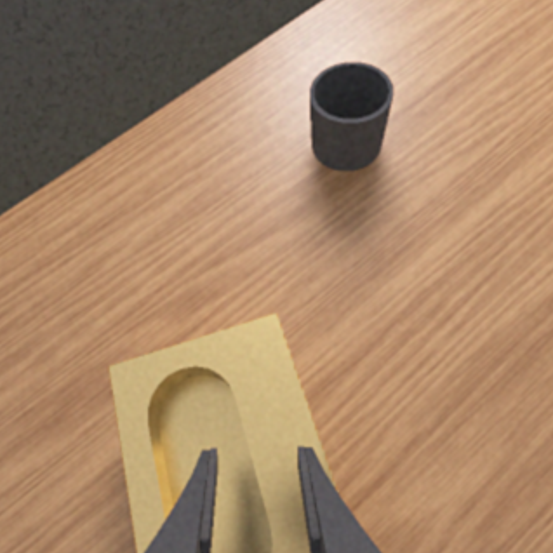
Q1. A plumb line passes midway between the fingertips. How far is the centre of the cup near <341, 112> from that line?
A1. 19.4 cm

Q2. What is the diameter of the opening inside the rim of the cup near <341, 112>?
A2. 4.0 cm

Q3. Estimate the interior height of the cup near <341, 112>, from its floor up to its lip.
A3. 4.1 cm

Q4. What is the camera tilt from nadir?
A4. 25°

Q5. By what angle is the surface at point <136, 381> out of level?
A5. 0°

